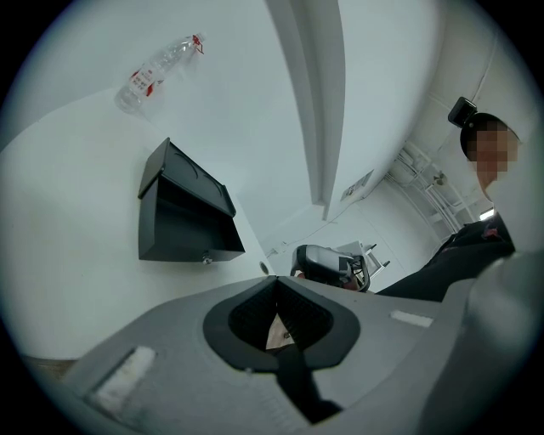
Please report the distance between the lens and the spot at pixel <357, 265>.
a) 80.2 cm
b) 19.4 cm
c) 39.4 cm
d) 9.5 cm
b
Work out whether the spot at pixel <201, 138> or the spot at pixel <371, 251> is the more distant one.
a) the spot at pixel <201, 138>
b) the spot at pixel <371, 251>
b
Report the depth value at the spot at pixel <200, 280>.
a) 3.2 cm
b) 12.0 cm
c) 23.1 cm
d) 6.2 cm
c
Less than 380 cm between the lens and the spot at pixel <321, 209>?
a) No
b) Yes
b
how far away is the spot at pixel <301, 104> from the spot at pixel <321, 209>
a) 78.5 cm
b) 135.5 cm
b
Which is further into the scene, the spot at pixel <301, 104> or the spot at pixel <220, 265>?
a) the spot at pixel <220, 265>
b) the spot at pixel <301, 104>
b
